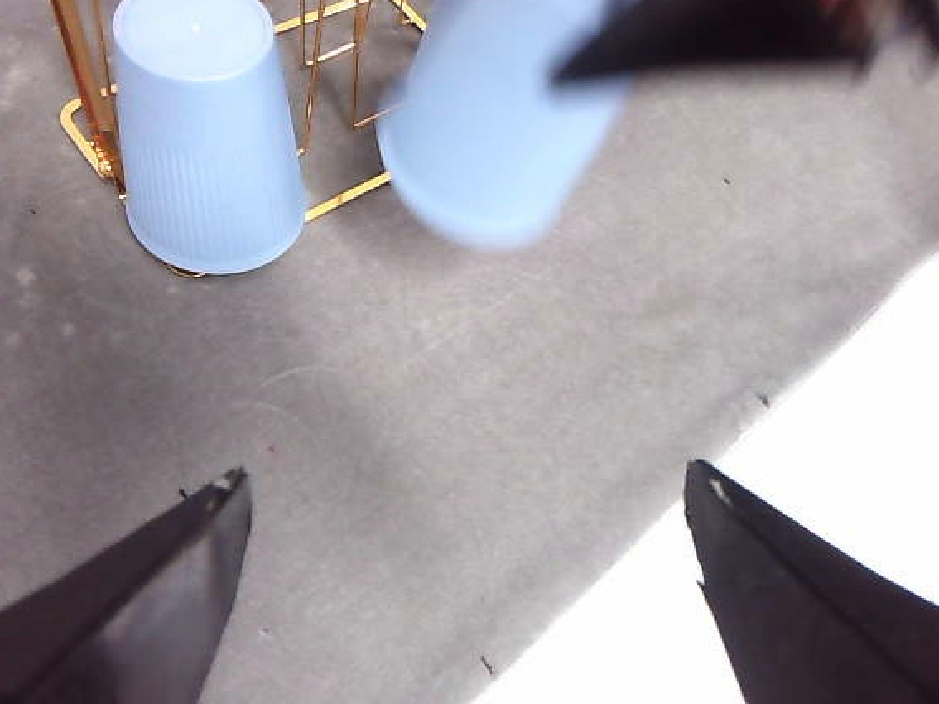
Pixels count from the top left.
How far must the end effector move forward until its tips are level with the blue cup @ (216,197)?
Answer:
About 20.0 cm.
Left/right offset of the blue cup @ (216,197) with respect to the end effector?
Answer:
Left: 10.5 cm.
